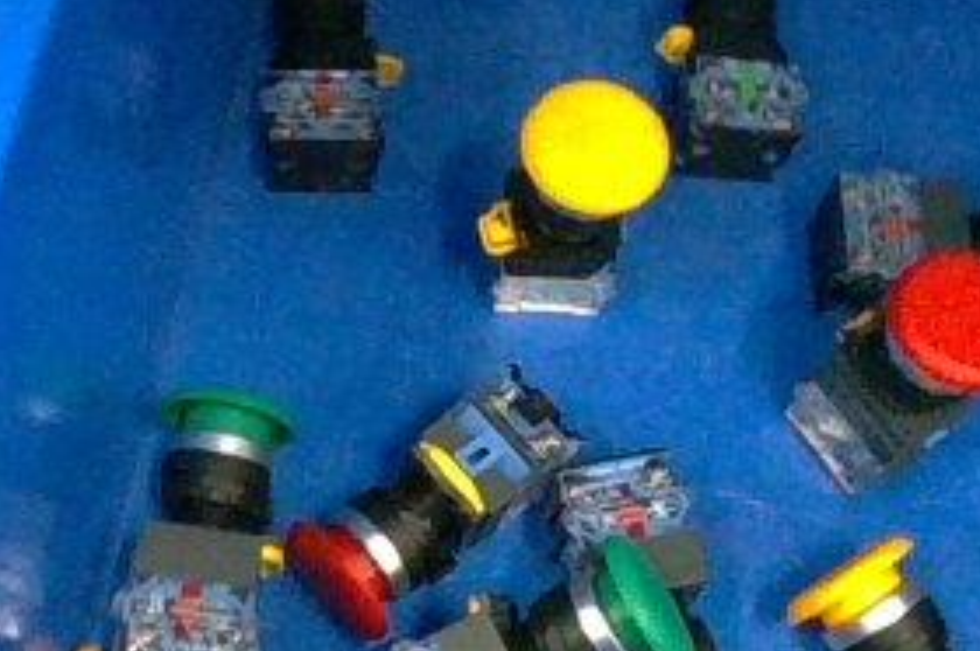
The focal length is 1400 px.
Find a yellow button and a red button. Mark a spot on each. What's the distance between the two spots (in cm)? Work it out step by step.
Yellow button: pixel (589, 148), depth ≈ 35.3 cm
Red button: pixel (964, 330), depth ≈ 34.3 cm
Gap in the image plane ≈ 10.2 cm
Depth gap = 35.3 - 34.3 = 1.0 cm
Straight-line distance = √(gap in the image plane² + depth gap²) = √(10.2² + 1.0²) = 10.2 cm
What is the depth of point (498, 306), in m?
0.41
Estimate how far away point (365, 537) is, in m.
0.36
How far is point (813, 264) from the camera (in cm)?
43.0
